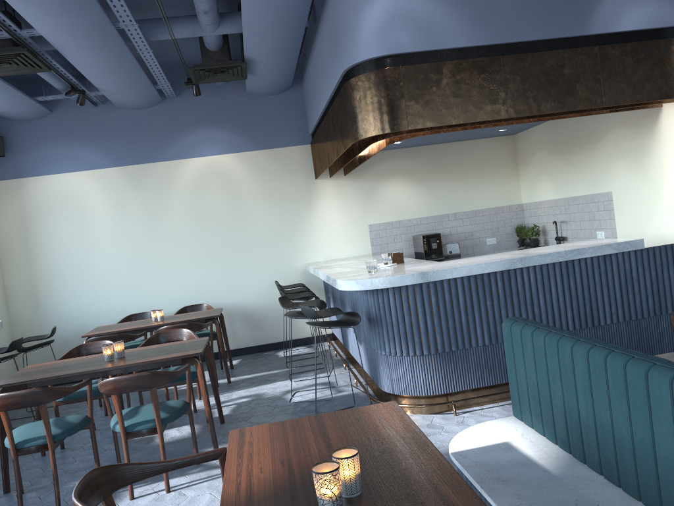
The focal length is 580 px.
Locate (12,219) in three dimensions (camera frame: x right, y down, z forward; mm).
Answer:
(-4099, -420, 7381)

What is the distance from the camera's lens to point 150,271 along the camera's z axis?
300 inches

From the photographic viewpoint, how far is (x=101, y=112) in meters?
7.49

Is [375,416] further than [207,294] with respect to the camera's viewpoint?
No

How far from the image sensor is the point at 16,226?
739 centimetres

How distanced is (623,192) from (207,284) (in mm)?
5085

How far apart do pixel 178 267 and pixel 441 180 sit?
3.78m

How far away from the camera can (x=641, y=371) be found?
1870 millimetres

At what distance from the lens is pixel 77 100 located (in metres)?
6.52

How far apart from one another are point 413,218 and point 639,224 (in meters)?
2.99

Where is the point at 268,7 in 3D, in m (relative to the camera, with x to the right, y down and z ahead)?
(-0.57, -2.02, 4.80)

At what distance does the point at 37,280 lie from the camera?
7.44 metres

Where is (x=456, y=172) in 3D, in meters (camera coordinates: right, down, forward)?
(1.67, -1.13, 8.17)

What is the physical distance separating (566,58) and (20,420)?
20.4 feet

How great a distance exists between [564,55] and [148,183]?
5.21m

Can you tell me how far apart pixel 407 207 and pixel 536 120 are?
308cm

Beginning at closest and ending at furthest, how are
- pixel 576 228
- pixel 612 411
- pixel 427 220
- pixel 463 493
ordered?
pixel 463 493, pixel 612 411, pixel 576 228, pixel 427 220

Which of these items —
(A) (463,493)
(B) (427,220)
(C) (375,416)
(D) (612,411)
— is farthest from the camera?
(B) (427,220)

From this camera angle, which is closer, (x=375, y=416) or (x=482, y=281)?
(x=375, y=416)

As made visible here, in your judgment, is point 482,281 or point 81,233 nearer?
point 482,281

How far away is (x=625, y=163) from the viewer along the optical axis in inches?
234

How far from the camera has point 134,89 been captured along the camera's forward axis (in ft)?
21.8

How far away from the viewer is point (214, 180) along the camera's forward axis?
7.72 m
